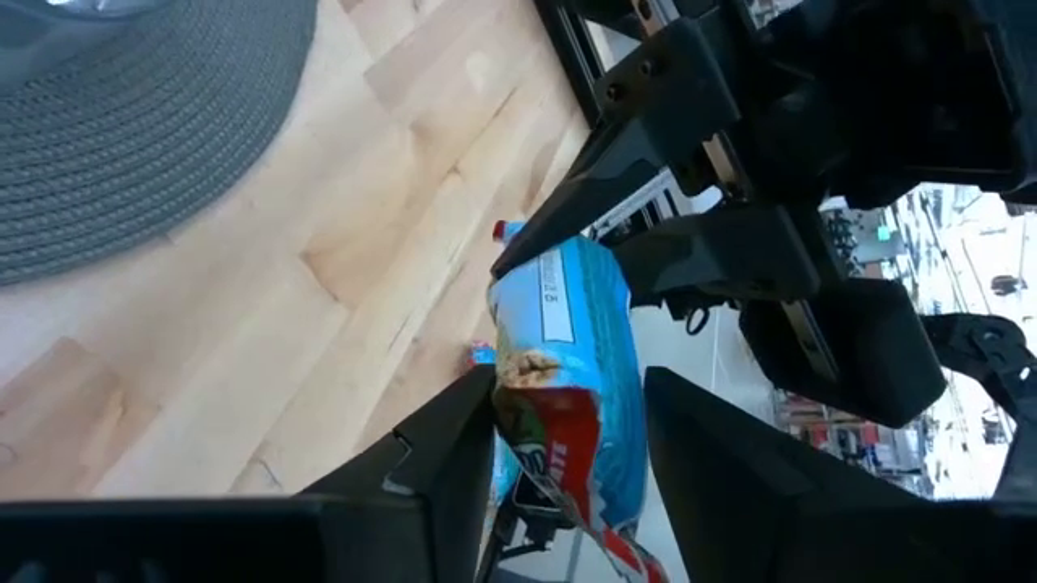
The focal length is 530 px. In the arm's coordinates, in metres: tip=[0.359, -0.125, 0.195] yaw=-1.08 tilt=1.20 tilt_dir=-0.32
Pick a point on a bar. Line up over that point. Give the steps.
Bar: pixel (559, 357)
Going straight down, the gripper lands at: (571, 387)
Offset right in the image ≈ -0.011 m
Offset up in the image ≈ 0.005 m
Image right, in the arm's axes = (cos(yaw), sin(yaw)) = (cos(-1.08), sin(-1.08)) = (0.471, -0.882)
Image up, in the arm's axes = (-sin(yaw), cos(yaw)) = (0.882, 0.471)
Move = offset right × image right + offset up × image up = -0.011 × (0.471, -0.882) + 0.005 × (0.882, 0.471) = (-0.001, 0.012) m
New position = tip + move = (0.359, -0.125) + (-0.001, 0.012) = (0.358, -0.113) m
Length of the move = √((-0.001)² + 0.012²) = 0.012 m
Lined up before moving (within 0.02 m)? 0.012 < 0.02, so yes
